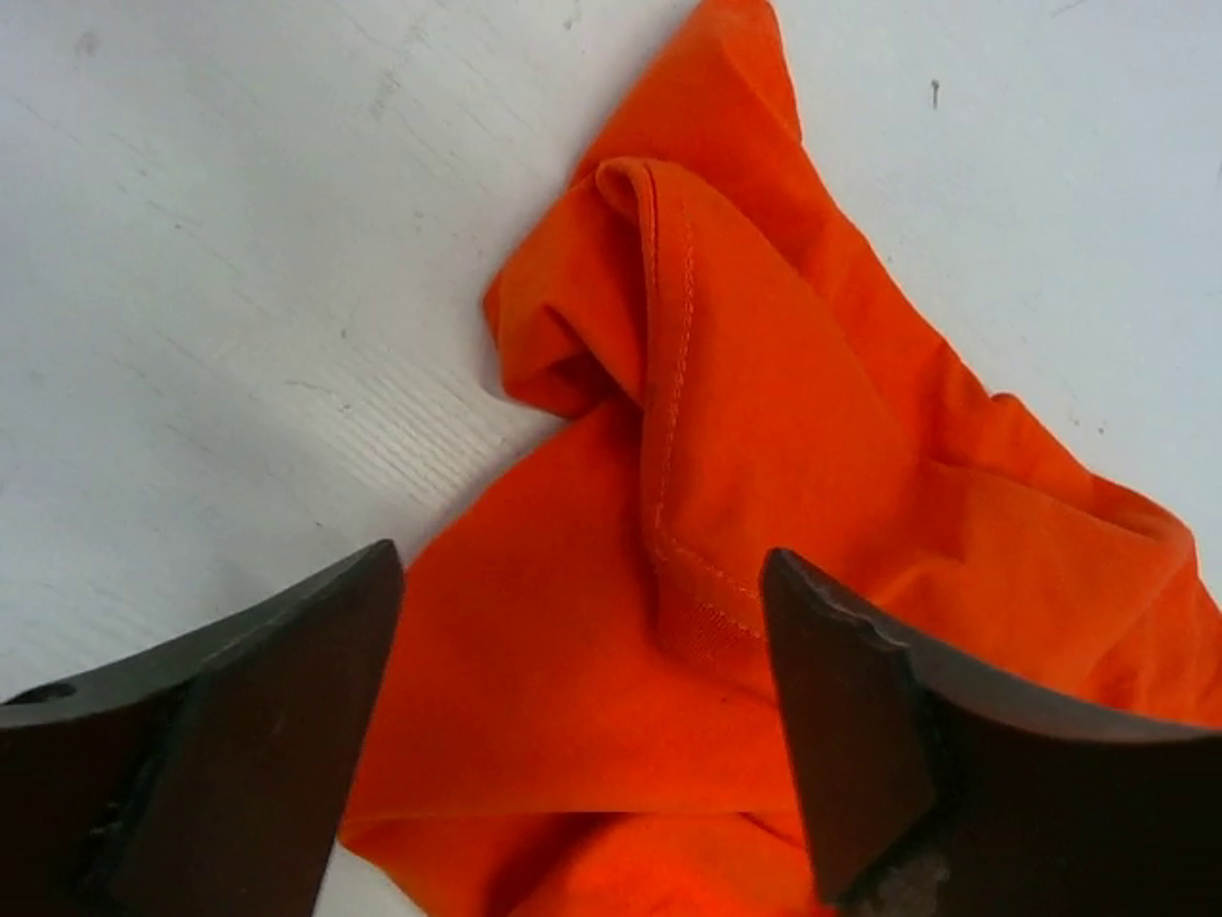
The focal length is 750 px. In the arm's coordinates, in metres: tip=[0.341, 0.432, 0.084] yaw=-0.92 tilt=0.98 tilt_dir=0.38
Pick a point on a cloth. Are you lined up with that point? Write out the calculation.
Cloth: pixel (575, 753)
Spot straight below the gripper: (522, 541)
Error right in the picture: about 0.012 m
Error up in the picture: about -0.052 m
Picture right, in the arm's axes = (cos(yaw), sin(yaw)) = (cos(-0.92), sin(-0.92)) = (0.606, -0.796)
Picture up, in the arm's axes = (-sin(yaw), cos(yaw)) = (0.796, 0.606)
Move = error right * picture right + error up * picture up = 0.012 * (0.606, -0.796) + (-0.052) * (0.796, 0.606) = (-0.034, -0.041) m
Target = tip + move = (0.341, 0.432) + (-0.034, -0.041) = (0.307, 0.391) m
Length of the move = sqrt((-0.034)^2 + (-0.041)^2) = 0.053 m
Lined up (within 0.02 m)? 0.053 >= 0.02, so no
